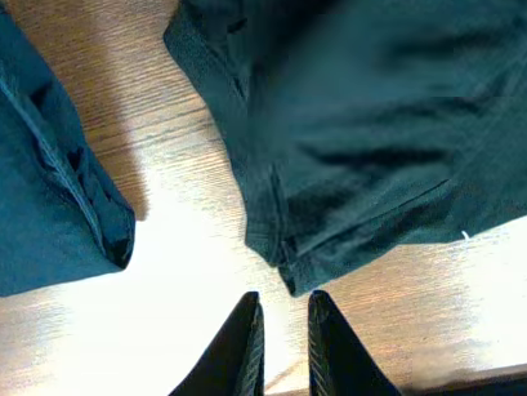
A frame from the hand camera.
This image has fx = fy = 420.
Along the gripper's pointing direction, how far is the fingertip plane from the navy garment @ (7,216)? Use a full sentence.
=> The along-axis distance from the fingertips to the navy garment @ (7,216) works out to 4.1 inches.
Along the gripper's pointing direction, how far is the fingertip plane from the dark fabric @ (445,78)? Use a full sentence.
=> The along-axis distance from the fingertips to the dark fabric @ (445,78) works out to 5.8 inches.
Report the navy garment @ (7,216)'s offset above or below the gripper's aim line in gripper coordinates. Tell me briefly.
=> The gripper should go 1.7 inches down.
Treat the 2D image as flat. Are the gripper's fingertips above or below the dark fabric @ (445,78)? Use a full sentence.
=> In the 2D image, the gripper's fingertips are below the dark fabric @ (445,78).
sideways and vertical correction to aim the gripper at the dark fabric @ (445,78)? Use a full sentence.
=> Relative to where the gripper currently aims, the dark fabric @ (445,78) lies 3.2 inches to the right and 0.7 inches up.
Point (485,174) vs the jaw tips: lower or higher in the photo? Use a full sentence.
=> Point (485,174) is higher in the photo.
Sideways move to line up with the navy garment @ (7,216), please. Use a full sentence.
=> The left/right gap between the gripper fingers and the navy garment @ (7,216) measures 5.6 inches to the left.
